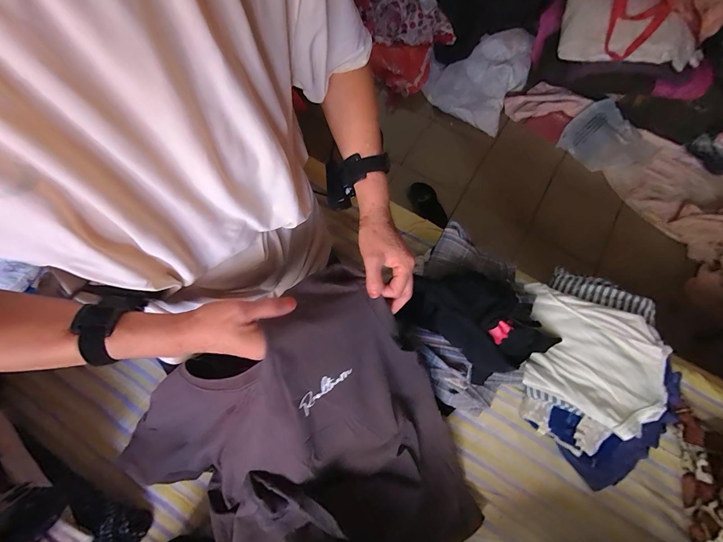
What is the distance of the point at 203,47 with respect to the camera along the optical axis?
202mm

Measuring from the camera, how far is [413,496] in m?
0.55

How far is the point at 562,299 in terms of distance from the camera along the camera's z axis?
0.65 metres

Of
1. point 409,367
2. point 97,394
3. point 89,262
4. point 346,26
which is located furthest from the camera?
point 97,394

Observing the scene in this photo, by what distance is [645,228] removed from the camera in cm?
130.0

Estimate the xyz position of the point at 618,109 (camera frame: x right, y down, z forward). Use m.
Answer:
(1.086, -0.684, 1.331)

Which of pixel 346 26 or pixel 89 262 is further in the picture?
pixel 346 26

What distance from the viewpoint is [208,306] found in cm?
33.8

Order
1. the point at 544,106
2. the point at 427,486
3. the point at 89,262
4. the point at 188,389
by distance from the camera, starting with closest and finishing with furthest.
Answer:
the point at 89,262, the point at 188,389, the point at 427,486, the point at 544,106

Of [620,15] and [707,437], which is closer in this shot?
[707,437]

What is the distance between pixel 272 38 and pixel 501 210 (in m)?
1.49

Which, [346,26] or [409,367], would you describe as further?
[409,367]

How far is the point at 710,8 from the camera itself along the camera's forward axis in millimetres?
1085

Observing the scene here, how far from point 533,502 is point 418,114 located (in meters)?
1.44

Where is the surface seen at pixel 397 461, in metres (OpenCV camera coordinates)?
(0.064, 0.334, 0.552)

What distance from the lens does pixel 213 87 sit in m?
0.23

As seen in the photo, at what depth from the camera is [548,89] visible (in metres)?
1.43

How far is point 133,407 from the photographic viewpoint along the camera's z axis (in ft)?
2.00

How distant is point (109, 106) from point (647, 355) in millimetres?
821

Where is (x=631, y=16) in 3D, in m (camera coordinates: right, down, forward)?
(0.878, -0.827, 1.022)

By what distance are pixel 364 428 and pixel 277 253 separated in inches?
12.25

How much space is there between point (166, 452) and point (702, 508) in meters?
0.91

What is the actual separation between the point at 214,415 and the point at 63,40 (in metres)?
0.43
